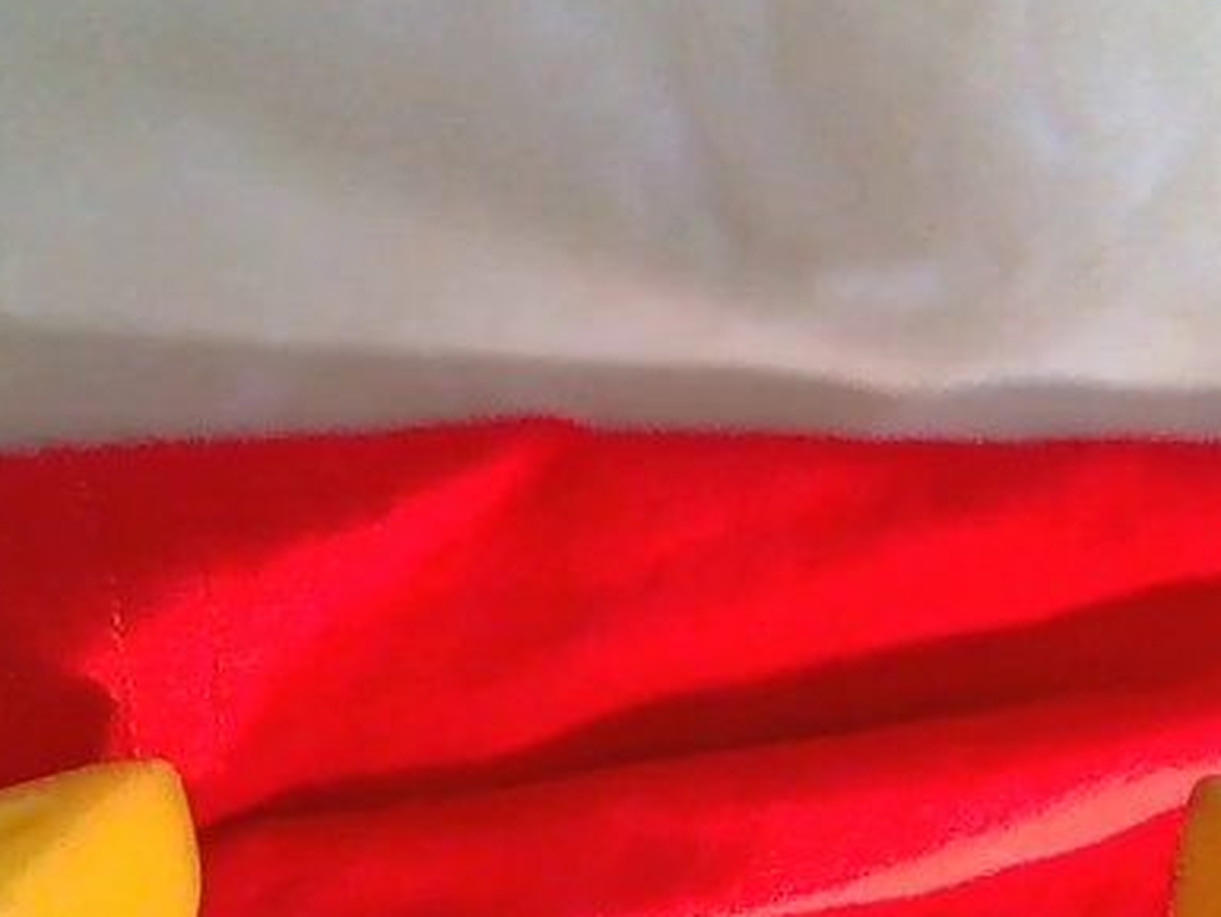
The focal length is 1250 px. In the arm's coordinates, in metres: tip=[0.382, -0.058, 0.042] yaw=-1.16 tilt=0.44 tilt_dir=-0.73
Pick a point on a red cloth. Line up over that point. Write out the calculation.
Red cloth: pixel (683, 782)
Where the gripper would land: (597, 706)
Error right in the picture ≈ 0.007 m
Error up in the picture ≈ -0.009 m
Picture right, in the arm's axes = (cos(yaw), sin(yaw)) = (cos(-1.16), sin(-1.16)) = (0.399, -0.917)
Picture up, in the arm's axes = (-sin(yaw), cos(yaw)) = (0.917, 0.399)
Move = error right * picture right + error up * picture up = 0.007 * (0.399, -0.917) + (-0.009) * (0.917, 0.399) = (-0.005, -0.010) m
Target = tip + move = (0.382, -0.058) + (-0.005, -0.010) = (0.377, -0.068) m
Length of the move = sqrt((-0.005)^2 + (-0.010)^2) = 0.011 m
Lined up to begin with (within 0.02 m)? 0.011 < 0.02, so yes
